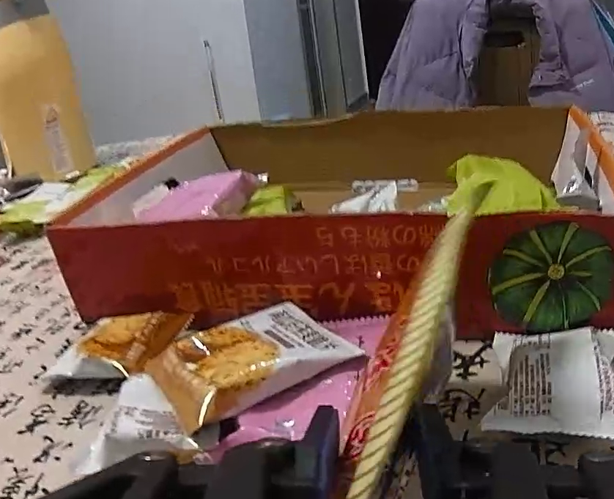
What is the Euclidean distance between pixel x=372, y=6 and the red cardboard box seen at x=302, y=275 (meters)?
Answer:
4.790 meters
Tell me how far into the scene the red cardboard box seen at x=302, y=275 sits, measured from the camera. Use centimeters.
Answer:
26.5 centimeters
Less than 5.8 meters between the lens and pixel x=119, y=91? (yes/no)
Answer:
yes
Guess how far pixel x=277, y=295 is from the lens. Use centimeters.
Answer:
27.7 centimeters
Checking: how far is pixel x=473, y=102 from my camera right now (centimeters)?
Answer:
121.6 centimeters
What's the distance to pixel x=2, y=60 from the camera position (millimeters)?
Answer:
646 millimeters
